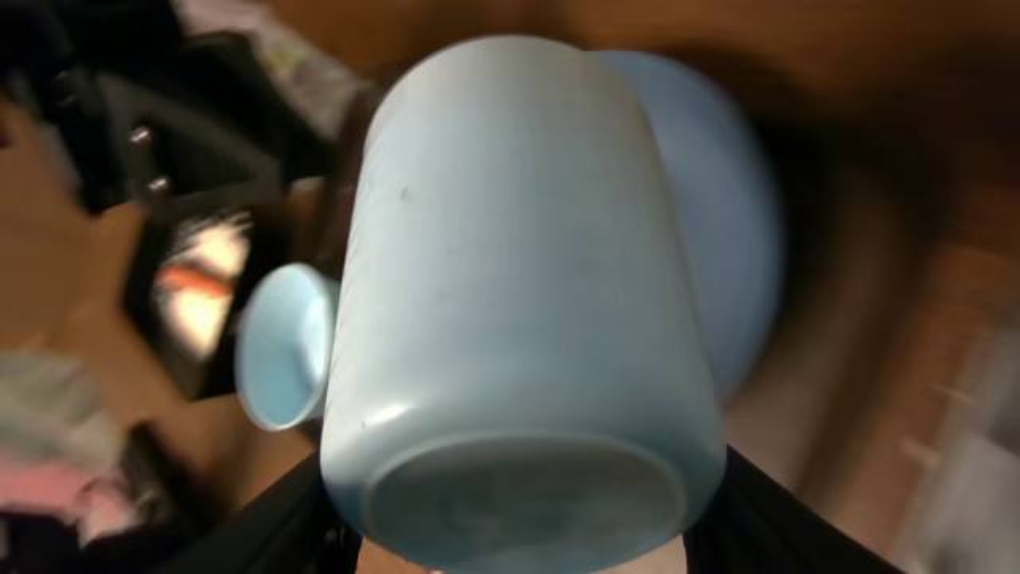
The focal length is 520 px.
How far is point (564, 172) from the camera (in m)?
0.08
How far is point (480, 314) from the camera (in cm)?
6.9
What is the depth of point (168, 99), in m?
0.20
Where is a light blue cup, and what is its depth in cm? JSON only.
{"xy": [284, 342], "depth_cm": 42.8}
